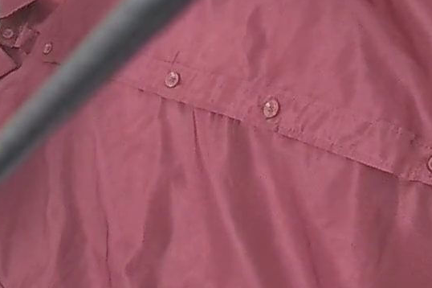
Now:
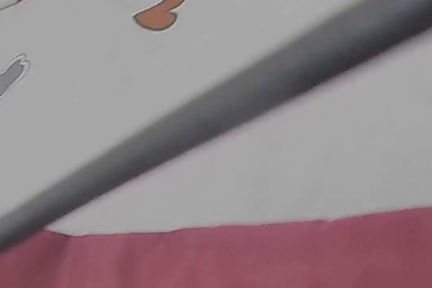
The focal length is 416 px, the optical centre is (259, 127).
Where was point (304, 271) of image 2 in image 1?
out of view
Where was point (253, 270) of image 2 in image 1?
out of view
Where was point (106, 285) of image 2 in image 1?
out of view
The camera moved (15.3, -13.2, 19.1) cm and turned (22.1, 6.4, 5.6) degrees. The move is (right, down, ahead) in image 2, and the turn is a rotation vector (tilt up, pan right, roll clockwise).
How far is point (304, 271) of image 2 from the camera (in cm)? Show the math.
In image 1: out of view, so can't triangulate
Depth by eye ≈ 10.8 cm
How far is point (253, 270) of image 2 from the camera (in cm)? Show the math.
In image 1: out of view, so can't triangulate
Depth by eye ≈ 11.5 cm
